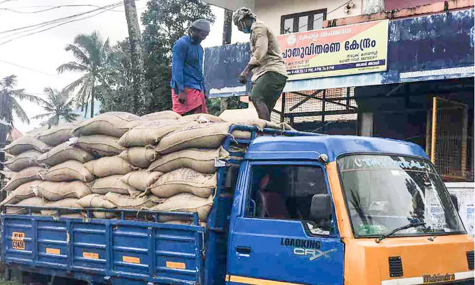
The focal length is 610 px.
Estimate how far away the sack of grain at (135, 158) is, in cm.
596.1
